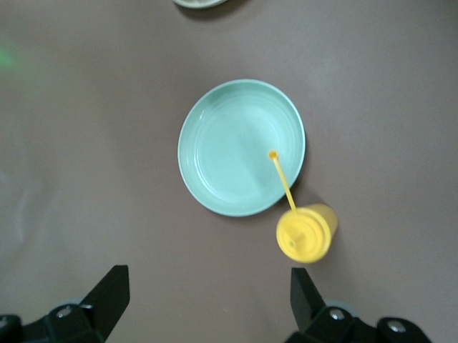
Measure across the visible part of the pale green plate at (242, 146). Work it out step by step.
Physical size ≈ 19.9 cm
Opposite edges: (198, 201), (284, 93)
Apparent size = √((284 − 198)² + (201 − 93)²) = 138 px
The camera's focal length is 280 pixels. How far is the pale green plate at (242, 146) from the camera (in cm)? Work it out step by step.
Distance from the camera = focal length × physical size ÷ apparent size = 280 × 19.9 ÷ 138 = 40.4 cm
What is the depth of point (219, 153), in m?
0.433
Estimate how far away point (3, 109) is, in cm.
69.9
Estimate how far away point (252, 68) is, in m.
0.429
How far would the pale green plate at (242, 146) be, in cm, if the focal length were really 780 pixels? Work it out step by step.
Distance from the camera = focal length × physical size ÷ apparent size = 780 × 19.9 ÷ 138 = 112.5 cm
